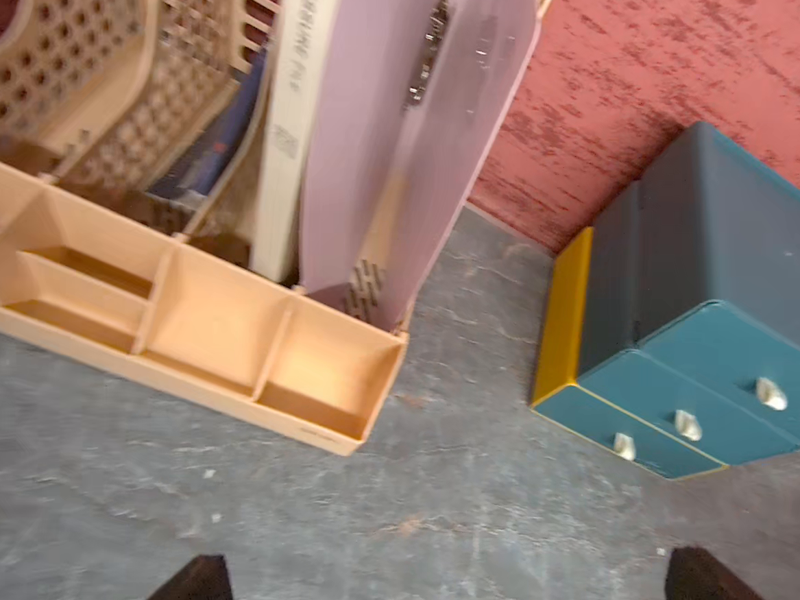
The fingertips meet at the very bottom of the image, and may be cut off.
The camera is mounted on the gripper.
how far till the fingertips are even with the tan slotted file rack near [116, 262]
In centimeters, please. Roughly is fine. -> 24
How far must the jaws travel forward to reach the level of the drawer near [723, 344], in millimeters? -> 215
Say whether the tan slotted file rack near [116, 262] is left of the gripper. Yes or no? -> Yes
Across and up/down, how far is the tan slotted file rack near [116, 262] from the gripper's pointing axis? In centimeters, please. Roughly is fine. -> 23 left; 3 down
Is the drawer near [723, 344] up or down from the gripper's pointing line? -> down
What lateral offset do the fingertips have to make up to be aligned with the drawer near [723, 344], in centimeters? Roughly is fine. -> 19 right
